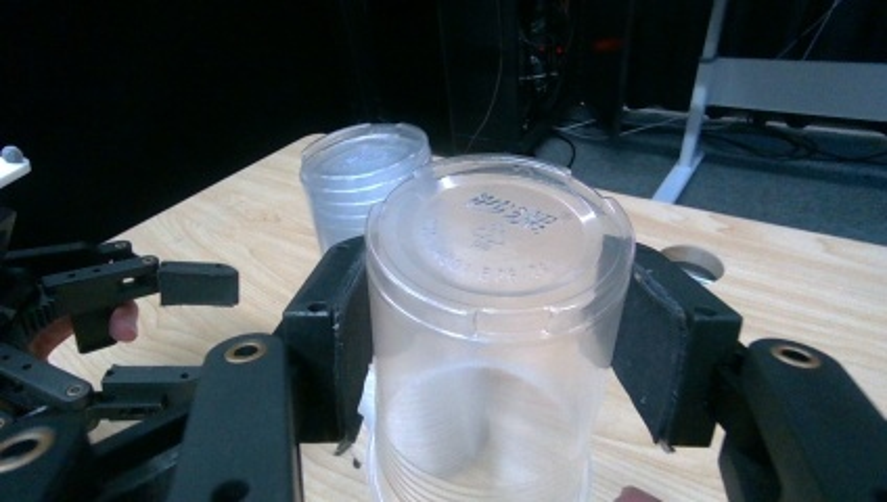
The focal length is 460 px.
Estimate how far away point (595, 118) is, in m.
2.04
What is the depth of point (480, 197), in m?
0.10
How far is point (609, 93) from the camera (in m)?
1.95
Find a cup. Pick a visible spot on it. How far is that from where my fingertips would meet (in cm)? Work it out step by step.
Where the fingertips would meet: at (478, 285), depth ≈ 11.2 cm
Cup: at (501, 243), depth ≈ 8.5 cm
Forward = object depth - fingertip depth = 8.5 - 11.2 = -2.7 cm
Right of the fingertips ≈ 0.2 cm
Down from the fingertips ≈ -1.0 cm
Distance = √(forward² + right² + down²) = √((-2.7)² + 0.2² + (-1.0)²) = 2.9 cm
